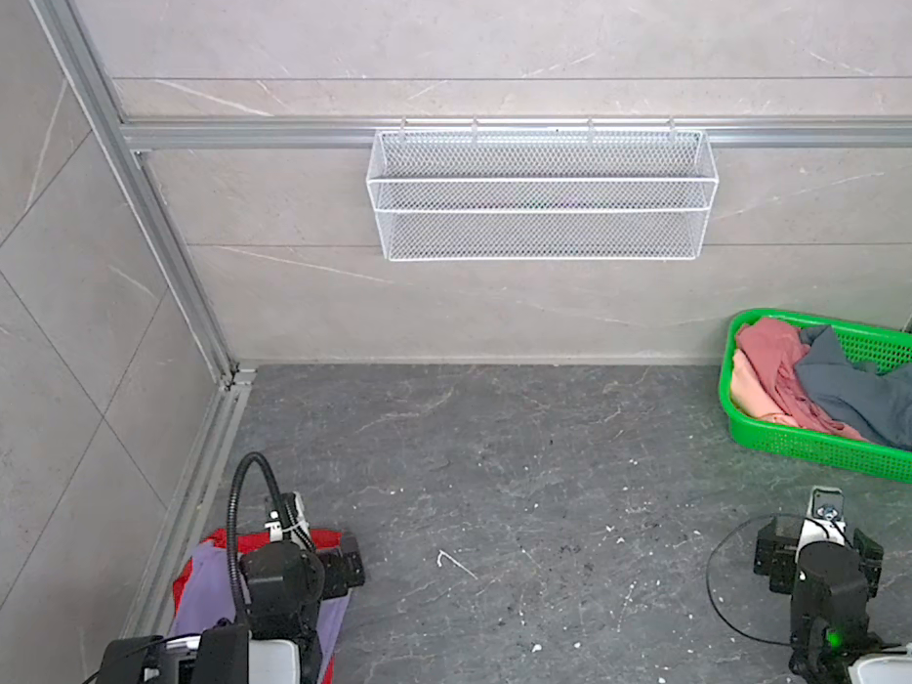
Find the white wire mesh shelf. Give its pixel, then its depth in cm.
(420, 202), 89.5 cm
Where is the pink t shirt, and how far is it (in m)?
(766, 382), 1.059 m
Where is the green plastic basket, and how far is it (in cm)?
(865, 345), 115.9 cm
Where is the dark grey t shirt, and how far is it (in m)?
(907, 407), 1.080 m
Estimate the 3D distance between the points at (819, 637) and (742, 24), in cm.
70.0
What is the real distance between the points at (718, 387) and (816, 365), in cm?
16.4
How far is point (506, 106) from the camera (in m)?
0.92
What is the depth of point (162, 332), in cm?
107.0
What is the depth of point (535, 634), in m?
0.92
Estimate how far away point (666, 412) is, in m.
1.17
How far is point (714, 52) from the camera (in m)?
0.87
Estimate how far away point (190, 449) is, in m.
1.18
